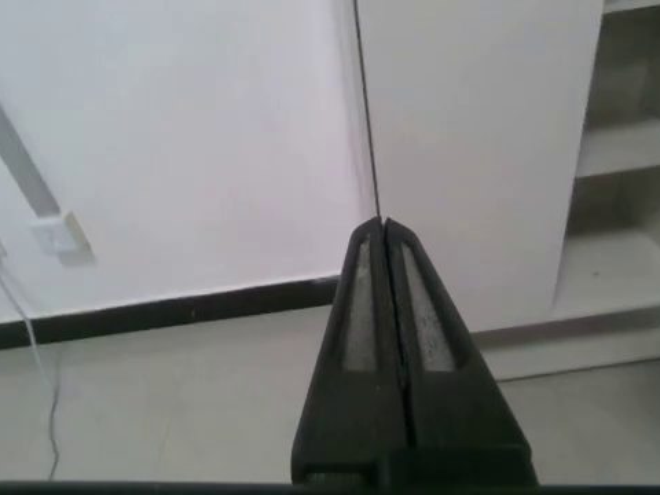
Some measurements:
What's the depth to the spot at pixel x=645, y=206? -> Roughly 726 millimetres.
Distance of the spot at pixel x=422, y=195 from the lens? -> Roughly 517 millimetres.
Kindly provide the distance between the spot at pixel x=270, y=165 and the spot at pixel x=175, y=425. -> Roughly 465 millimetres.
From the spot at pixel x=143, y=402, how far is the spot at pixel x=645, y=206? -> Roughly 927 millimetres.
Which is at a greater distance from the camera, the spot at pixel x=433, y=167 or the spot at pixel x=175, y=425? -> The spot at pixel x=175, y=425.
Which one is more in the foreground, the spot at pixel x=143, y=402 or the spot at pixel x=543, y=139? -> The spot at pixel x=543, y=139.
